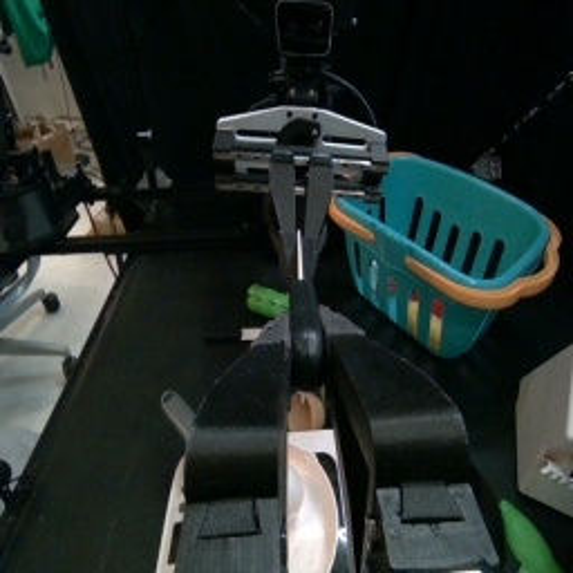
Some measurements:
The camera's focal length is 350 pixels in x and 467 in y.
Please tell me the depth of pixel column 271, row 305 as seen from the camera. Looking through the camera, pixel column 271, row 305 is about 49.7 cm away.
